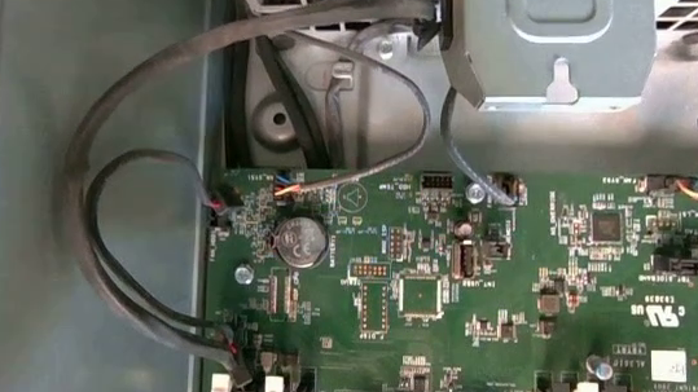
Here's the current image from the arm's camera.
1. If the robot picked up the board near (444,295), which horizontal direction would it need to carry it to reach the round battery?
A) left B) right
A)
2. With fingers that open to 4.9 centimetres, is the round battery too wide for the gripper to close around it?
A) Yes B) No
B)
